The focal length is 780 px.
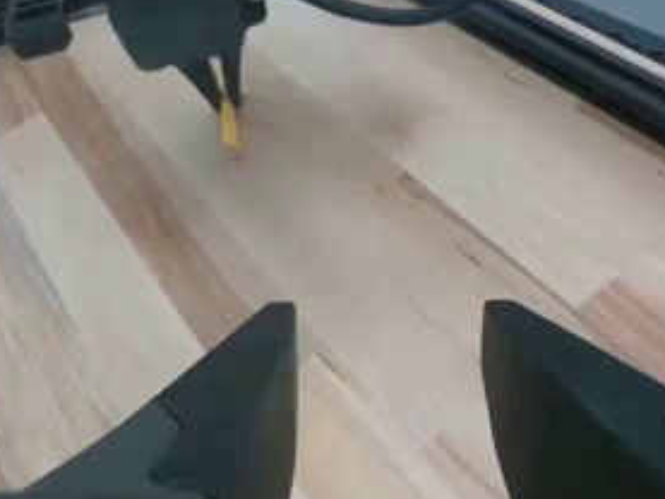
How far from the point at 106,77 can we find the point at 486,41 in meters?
0.24

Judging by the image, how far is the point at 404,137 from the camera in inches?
16.17

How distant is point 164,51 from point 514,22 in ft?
0.64

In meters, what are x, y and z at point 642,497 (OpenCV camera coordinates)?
(0.025, 0.020, 0.066)

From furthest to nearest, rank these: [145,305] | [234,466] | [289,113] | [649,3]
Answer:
[649,3] > [289,113] > [145,305] > [234,466]

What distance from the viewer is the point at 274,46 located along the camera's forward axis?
0.49m

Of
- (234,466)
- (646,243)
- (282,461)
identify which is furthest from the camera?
(646,243)

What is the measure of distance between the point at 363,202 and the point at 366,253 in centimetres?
3.3

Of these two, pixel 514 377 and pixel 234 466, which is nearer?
pixel 234 466

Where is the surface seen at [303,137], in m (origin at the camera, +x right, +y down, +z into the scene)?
(-0.016, -0.062, 0.427)

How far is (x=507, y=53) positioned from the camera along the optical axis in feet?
1.43

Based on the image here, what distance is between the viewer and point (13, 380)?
1.186ft

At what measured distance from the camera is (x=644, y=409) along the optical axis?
0.07 meters

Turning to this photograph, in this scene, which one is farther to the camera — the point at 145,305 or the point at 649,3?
the point at 649,3

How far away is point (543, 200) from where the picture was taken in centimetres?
36.5

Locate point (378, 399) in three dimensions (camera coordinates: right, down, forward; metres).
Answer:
(0.018, 0.060, 0.319)

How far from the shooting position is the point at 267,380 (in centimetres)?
8.1

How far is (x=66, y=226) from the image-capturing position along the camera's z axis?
0.42 m

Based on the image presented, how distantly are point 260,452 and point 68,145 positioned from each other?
1.398ft

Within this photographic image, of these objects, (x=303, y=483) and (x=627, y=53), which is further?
(x=627, y=53)

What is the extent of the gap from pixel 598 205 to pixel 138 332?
220 millimetres

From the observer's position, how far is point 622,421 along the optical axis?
72 millimetres
